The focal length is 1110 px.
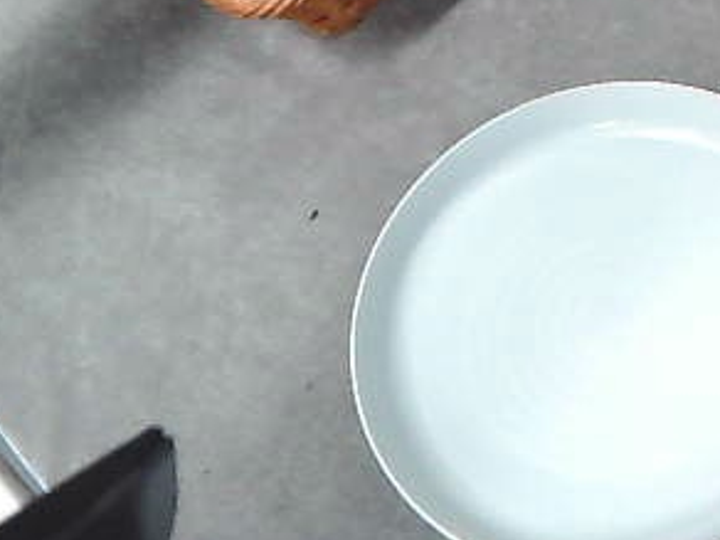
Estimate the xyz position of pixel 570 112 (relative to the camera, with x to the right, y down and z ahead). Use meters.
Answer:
(0.082, -0.061, 0.423)

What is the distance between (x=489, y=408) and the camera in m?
0.396

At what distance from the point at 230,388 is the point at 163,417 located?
30mm

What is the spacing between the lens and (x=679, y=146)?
0.406 metres

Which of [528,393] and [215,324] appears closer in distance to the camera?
[528,393]

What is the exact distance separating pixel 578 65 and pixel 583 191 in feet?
0.207

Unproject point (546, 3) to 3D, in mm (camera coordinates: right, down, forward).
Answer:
(80, -115, 469)

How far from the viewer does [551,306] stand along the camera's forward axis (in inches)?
15.85

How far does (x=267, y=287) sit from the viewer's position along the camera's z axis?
46.5 centimetres

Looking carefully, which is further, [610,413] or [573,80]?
[573,80]

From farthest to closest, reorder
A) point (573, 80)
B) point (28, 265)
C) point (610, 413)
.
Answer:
point (28, 265), point (573, 80), point (610, 413)

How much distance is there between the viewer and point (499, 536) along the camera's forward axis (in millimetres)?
367

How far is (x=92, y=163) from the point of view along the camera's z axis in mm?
539

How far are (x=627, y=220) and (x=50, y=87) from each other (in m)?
0.315

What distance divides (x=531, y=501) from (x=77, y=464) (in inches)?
7.57

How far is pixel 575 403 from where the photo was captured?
38.4 cm

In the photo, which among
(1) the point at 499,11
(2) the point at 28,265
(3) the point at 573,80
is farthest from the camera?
(2) the point at 28,265

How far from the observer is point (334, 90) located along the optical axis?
49.7cm

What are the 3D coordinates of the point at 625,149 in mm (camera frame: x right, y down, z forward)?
(101, -46, 416)

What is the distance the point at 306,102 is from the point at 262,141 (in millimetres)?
27

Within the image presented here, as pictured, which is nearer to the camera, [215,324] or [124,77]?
[215,324]

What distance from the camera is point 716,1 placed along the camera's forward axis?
1.422 feet

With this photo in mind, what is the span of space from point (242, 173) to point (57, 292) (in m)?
0.097
